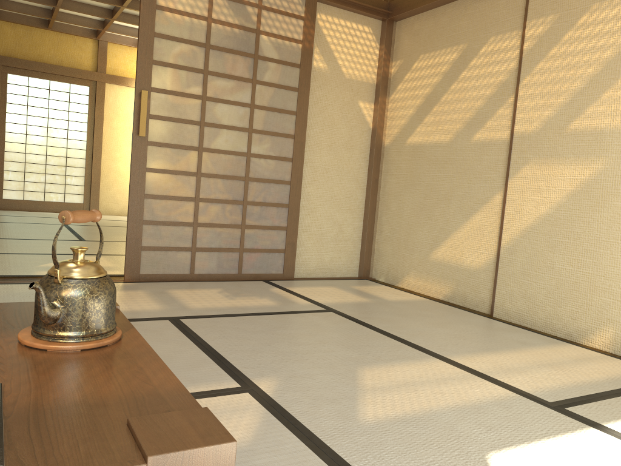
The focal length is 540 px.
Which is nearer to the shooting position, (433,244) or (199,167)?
(199,167)

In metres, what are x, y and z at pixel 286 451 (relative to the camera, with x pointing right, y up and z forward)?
(-0.07, -0.61, 1.49)

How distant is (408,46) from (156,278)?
2749mm

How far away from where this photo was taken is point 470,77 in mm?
3871

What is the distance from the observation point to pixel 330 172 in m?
4.53

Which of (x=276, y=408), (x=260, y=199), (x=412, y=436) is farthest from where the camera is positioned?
(x=260, y=199)

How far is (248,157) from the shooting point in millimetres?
4028

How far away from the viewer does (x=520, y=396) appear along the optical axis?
208 cm

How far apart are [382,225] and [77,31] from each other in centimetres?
674

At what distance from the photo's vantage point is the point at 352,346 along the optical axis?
256cm

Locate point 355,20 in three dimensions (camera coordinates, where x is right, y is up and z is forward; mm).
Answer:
(377, 1774, 4488)

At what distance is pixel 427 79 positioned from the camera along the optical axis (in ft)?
14.0

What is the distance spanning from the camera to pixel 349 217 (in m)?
4.67

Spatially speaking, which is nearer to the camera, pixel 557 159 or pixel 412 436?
pixel 412 436

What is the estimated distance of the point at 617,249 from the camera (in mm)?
2892

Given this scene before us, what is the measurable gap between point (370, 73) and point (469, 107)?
108cm

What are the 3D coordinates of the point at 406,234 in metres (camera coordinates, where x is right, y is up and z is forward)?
(0.78, -0.01, 4.41)

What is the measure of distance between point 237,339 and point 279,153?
1985 mm

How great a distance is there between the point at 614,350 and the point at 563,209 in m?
0.83

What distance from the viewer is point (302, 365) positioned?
223cm

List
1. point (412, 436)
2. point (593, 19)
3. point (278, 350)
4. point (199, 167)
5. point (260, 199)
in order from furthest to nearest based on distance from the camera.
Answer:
point (260, 199), point (199, 167), point (593, 19), point (278, 350), point (412, 436)

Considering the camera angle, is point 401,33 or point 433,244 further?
point 401,33

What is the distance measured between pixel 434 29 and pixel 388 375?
3035mm
